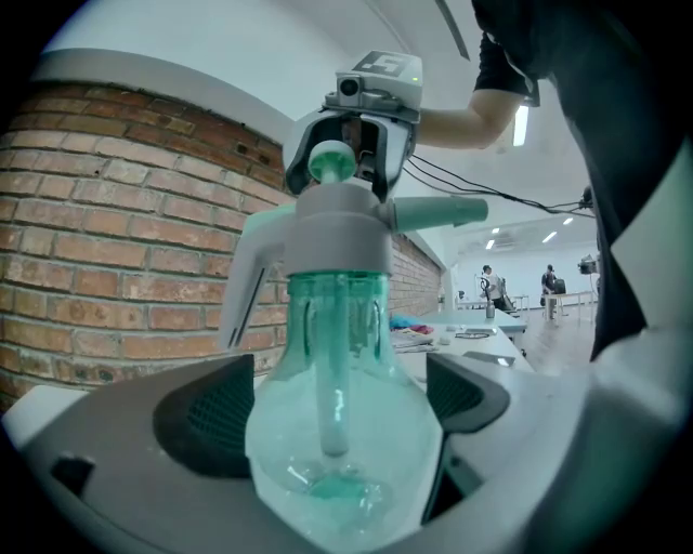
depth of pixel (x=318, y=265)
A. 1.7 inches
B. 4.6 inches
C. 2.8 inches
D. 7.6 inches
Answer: C
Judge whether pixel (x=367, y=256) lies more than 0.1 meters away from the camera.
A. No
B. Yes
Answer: A
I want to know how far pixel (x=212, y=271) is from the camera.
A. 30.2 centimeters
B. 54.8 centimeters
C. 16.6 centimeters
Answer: A
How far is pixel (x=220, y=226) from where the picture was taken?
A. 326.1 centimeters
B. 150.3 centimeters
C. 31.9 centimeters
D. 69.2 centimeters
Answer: C
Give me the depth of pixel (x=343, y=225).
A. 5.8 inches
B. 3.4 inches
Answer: B
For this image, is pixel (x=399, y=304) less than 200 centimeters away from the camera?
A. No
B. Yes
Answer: B
